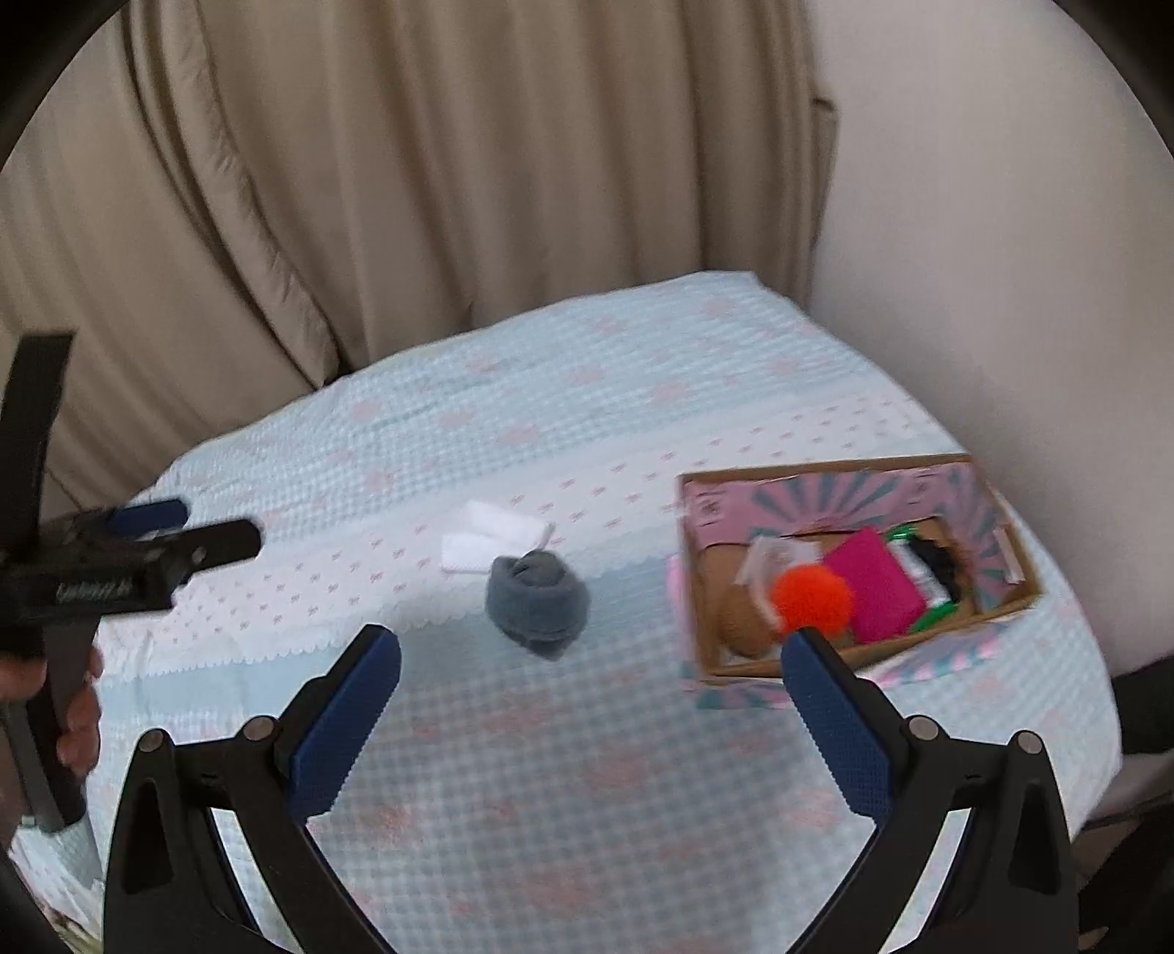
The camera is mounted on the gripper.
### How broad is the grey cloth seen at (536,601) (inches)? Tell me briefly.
The width of the grey cloth seen at (536,601) is 3.5 inches.

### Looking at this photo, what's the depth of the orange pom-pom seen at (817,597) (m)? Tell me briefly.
The estimated depth of the orange pom-pom seen at (817,597) from the camera is 0.312 meters.

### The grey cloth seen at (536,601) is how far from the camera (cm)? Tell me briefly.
Looking through the camera, the grey cloth seen at (536,601) is about 34.8 centimeters away.

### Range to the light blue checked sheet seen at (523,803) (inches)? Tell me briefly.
The light blue checked sheet seen at (523,803) sits 11.5 inches from the camera.

